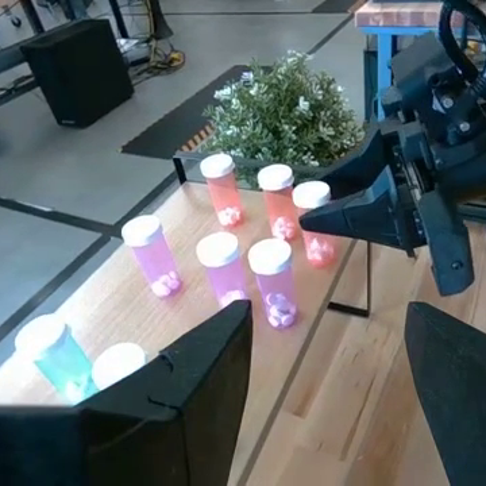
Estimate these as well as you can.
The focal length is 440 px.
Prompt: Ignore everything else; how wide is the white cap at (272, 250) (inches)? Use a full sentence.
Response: The estimated width of the white cap at (272, 250) is 1.0 inches.

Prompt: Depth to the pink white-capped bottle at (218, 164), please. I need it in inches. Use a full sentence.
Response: The pink white-capped bottle at (218, 164) has a depth from the camera of 14.2 inches.

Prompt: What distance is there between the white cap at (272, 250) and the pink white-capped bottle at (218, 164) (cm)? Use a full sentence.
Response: The direct distance between the white cap at (272, 250) and the pink white-capped bottle at (218, 164) works out to 12.4 centimeters.

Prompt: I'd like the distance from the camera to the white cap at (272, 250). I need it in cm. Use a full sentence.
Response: Relative to the camera, the white cap at (272, 250) sits at a depth of 27.0 centimeters.

